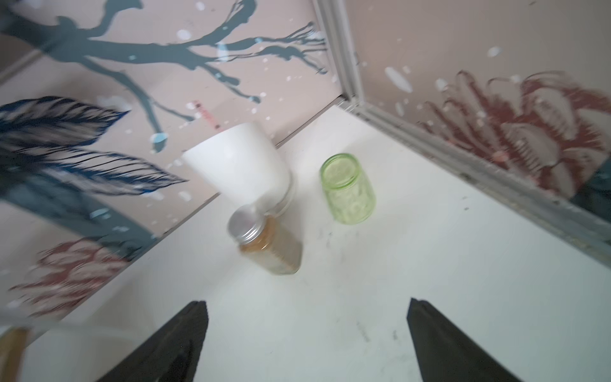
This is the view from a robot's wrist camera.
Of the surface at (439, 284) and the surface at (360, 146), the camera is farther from the surface at (360, 146).
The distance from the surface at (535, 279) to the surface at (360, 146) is 10.9 inches.
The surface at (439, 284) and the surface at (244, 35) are 19.4 inches apart.
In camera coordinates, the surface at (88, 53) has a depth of 13.0 inches.
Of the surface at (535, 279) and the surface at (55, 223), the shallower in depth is the surface at (535, 279).
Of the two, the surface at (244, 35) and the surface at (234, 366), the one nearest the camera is the surface at (234, 366).
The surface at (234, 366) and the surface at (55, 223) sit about 17.7 inches from each other.
